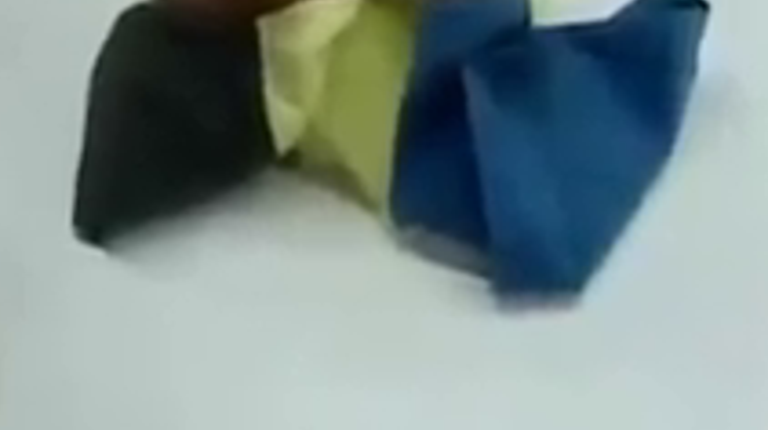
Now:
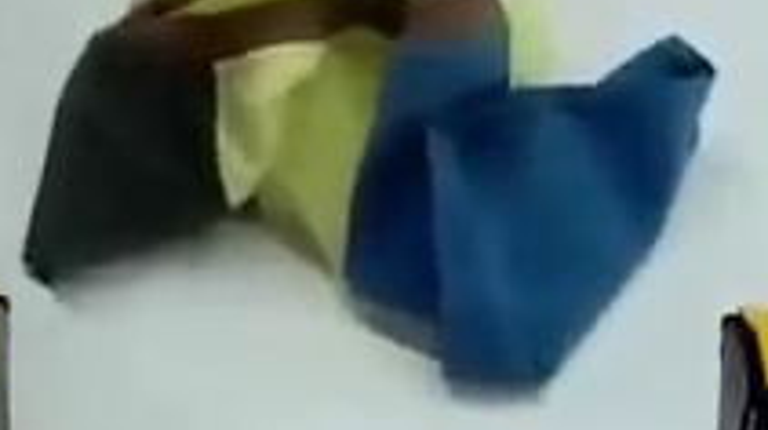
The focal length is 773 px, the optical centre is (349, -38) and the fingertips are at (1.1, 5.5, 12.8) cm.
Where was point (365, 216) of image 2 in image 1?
[407, 153]
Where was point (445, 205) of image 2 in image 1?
[483, 136]
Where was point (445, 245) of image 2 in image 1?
[486, 173]
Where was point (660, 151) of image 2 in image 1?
[666, 78]
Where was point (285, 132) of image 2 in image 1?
[327, 80]
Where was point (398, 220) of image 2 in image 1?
[436, 154]
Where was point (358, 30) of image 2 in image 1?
out of view
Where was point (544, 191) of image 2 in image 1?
[567, 121]
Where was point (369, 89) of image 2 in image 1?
[404, 35]
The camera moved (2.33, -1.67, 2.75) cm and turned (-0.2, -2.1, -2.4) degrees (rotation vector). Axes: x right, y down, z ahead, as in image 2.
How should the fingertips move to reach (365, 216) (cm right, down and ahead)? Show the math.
Same point in image 1: (407, 153)
Lens distortion: too large to triangulate
Depth ~ 25.9 cm
Right of the camera ~ 0.6 cm
Down from the camera ~ 8.8 cm
From the fingertips = (right, down, depth) - fingertips = (0.6, 8.8, 25.9) - (1.1, 5.5, 12.8) = (-0.5, 3.3, 13.1) cm
Between the fingers? no
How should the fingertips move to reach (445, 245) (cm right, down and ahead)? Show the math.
Same point in image 1: (486, 173)
Lens distortion: too large to triangulate
Depth ~ 23.2 cm
Right of the camera ~ 3.1 cm
Down from the camera ~ 9.0 cm
From the fingertips = (right, down, depth) - fingertips = (3.1, 9.0, 23.2) - (1.1, 5.5, 12.8) = (2.0, 3.5, 10.4) cm
Between the fingers? no
